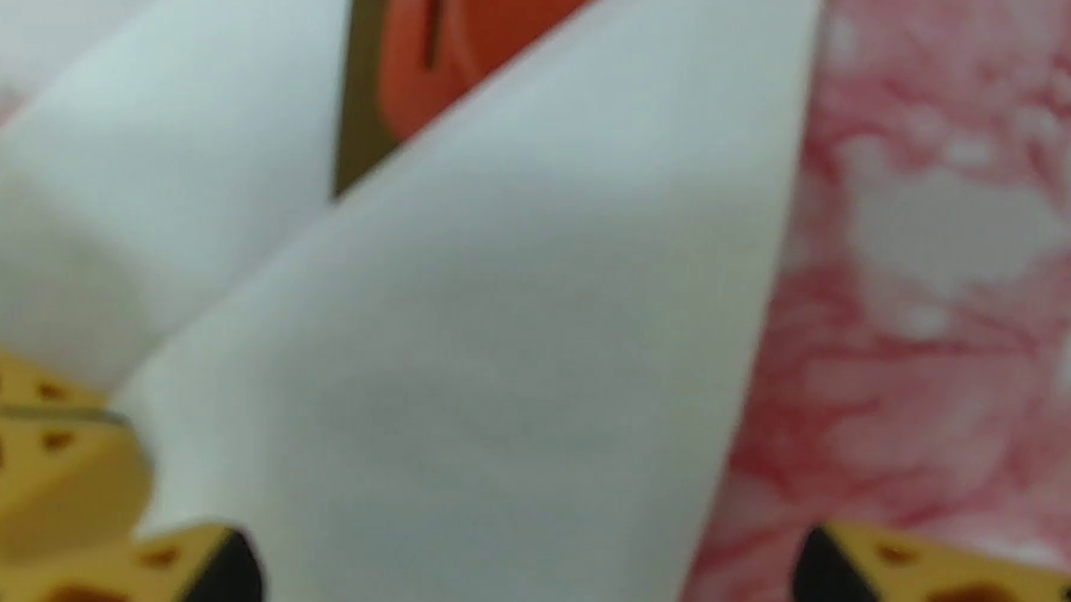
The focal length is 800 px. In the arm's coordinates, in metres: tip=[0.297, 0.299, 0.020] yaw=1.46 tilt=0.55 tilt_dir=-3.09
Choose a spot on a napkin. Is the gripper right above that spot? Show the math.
Napkin: at (460, 397)
Going straight down, the gripper lands at: (554, 547)
Error right in the image ~ -0.013 m
Error up in the image ~ 0.023 m
Image right, in the arm's axes = (cos(yaw), sin(yaw)) = (cos(1.46), sin(1.46)) = (0.111, 0.994)
Image up, in the arm's axes = (-sin(yaw), cos(yaw)) = (-0.994, 0.111)
Move = error right * image right + error up * image up = -0.013 * (0.111, 0.994) + 0.023 * (-0.994, 0.111) = (-0.024, -0.010) m
Goal = tip + move = (0.297, 0.299) + (-0.024, -0.010) = (0.273, 0.289) m
Distance to move = sqrt((-0.024)**2 + (-0.010)**2) = 0.026 m
Lined up (within 0.02 m)? 0.026 >= 0.02, so no
